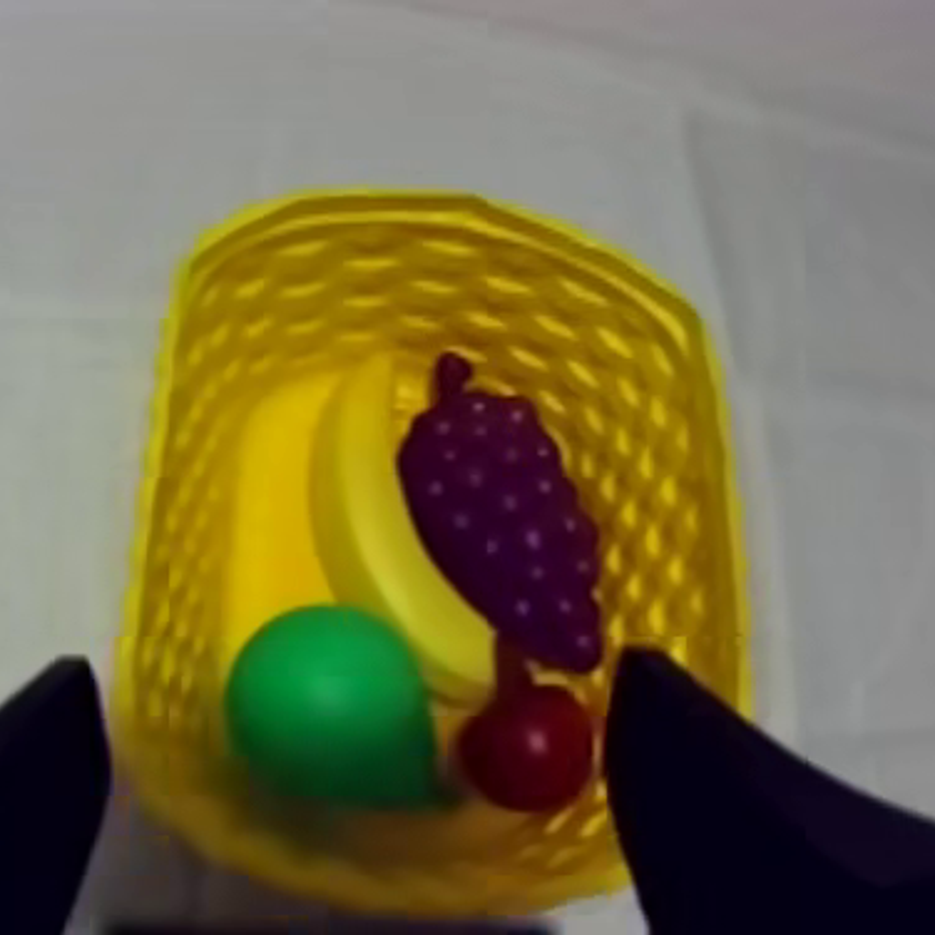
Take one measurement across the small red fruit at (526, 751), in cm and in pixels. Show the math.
Actual span ≈ 4.6 cm
Edge pixels: (499, 803), (561, 687)
Apparent span = √((561 - 499)² + (803 - 687)²) = 132 px
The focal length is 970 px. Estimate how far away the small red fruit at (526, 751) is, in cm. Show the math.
Depth = focal length · actual span / apparent span = 970 · 4.6 / 132 = 33.8 cm
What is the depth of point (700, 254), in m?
0.463
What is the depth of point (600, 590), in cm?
35.1
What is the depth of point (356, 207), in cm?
30.7
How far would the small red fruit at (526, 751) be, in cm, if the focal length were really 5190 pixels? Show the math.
Depth = focal length · actual span / apparent span = 5190 · 4.6 / 132 = 180.9 cm
